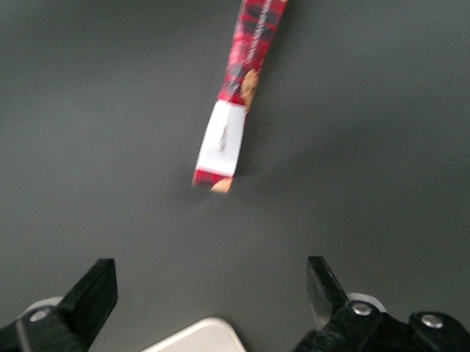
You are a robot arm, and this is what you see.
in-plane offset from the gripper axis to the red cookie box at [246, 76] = Right: 0.029 m, up: 0.105 m.
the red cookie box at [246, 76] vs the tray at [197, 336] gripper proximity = The red cookie box.
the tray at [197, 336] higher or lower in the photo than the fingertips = Lower.
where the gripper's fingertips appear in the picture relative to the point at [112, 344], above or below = Above.
